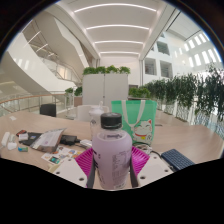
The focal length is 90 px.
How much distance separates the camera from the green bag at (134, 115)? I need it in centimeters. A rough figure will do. 46 centimeters
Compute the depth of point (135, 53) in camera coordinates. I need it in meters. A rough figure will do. 6.14 meters
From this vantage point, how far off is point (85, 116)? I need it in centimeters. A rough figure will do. 99 centimeters
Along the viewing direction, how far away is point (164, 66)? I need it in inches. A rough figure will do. 188 inches
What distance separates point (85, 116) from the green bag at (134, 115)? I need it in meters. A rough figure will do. 0.69 meters
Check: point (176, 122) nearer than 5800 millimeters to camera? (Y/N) Y
